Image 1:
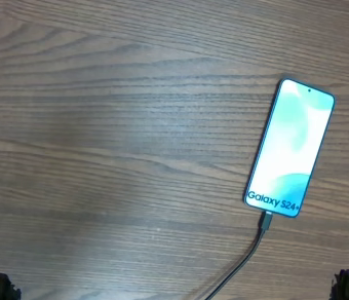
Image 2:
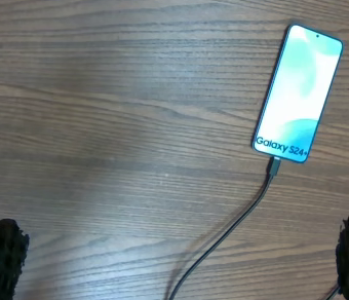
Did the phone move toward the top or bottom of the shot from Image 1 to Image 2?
Top
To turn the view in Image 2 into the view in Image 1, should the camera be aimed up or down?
Up
